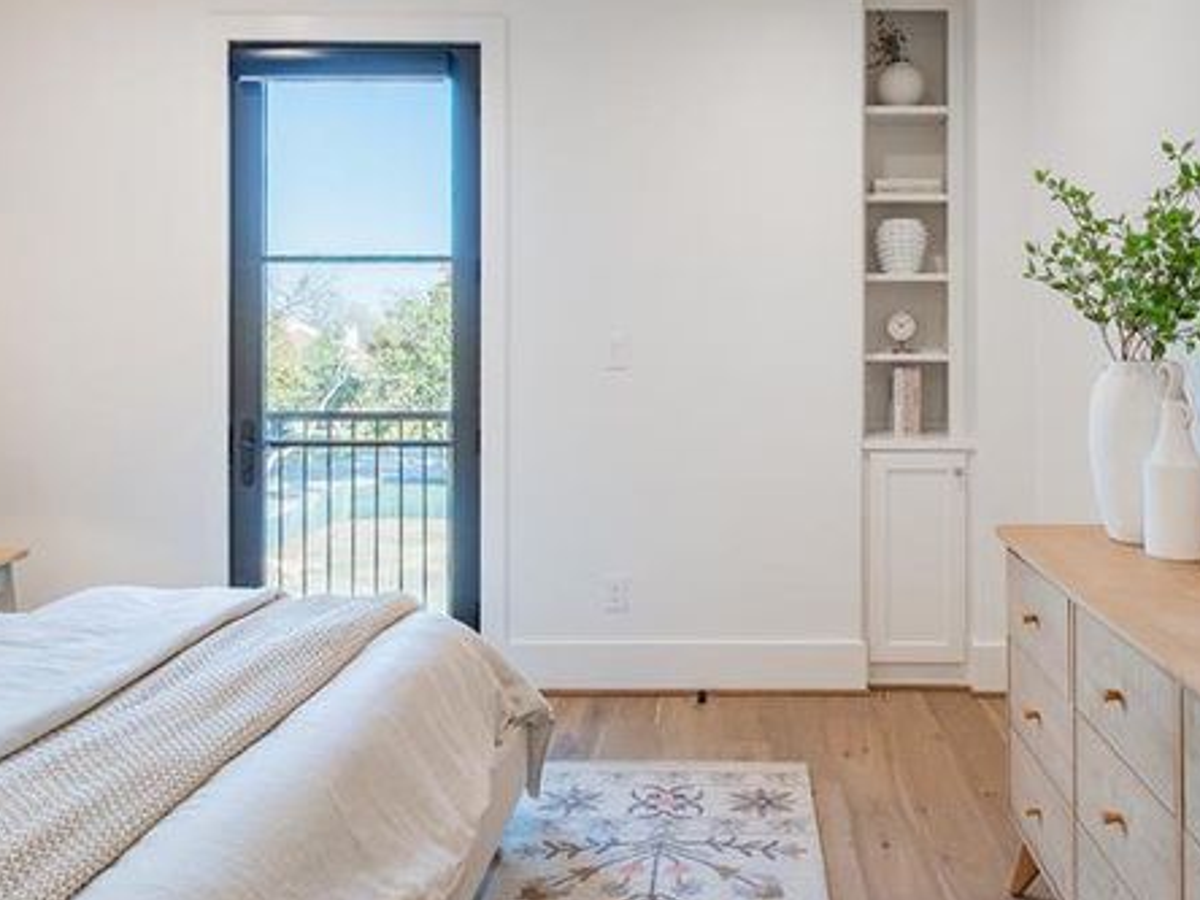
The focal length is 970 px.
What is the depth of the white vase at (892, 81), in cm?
370.5
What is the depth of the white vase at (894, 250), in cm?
364.8
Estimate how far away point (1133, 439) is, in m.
2.105
